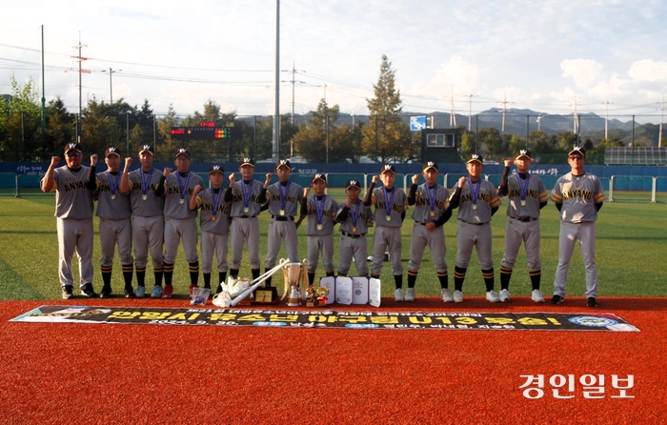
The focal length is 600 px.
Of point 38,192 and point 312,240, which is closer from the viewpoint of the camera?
point 312,240

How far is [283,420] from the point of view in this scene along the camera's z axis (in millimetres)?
4586

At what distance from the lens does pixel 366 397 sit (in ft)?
16.4

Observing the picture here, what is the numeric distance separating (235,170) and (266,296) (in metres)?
32.2

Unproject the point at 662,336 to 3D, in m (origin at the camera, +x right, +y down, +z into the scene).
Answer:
(3.71, 1.40, 6.76)

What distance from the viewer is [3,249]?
1285 centimetres

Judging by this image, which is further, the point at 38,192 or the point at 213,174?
the point at 38,192

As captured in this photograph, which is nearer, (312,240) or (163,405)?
(163,405)

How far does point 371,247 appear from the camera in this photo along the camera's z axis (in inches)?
528

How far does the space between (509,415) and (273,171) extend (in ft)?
114

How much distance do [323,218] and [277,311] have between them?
1605mm

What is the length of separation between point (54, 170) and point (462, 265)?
5.94 metres

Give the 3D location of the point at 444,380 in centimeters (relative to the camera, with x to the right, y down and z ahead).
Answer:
(100, 151, 540)

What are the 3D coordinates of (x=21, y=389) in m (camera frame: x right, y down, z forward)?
(-2.67, 1.51, 5.13)

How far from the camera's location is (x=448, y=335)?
6781mm

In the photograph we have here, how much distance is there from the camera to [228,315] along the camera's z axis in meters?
7.66

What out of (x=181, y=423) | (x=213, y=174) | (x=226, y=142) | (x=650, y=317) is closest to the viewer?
(x=181, y=423)

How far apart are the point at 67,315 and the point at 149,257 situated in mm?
4440

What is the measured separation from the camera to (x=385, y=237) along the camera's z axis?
28.4 ft

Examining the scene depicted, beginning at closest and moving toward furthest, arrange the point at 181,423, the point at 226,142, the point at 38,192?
the point at 181,423, the point at 38,192, the point at 226,142

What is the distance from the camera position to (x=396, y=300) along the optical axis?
8586 millimetres

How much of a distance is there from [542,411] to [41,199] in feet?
88.1

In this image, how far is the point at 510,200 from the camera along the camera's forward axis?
8664 millimetres
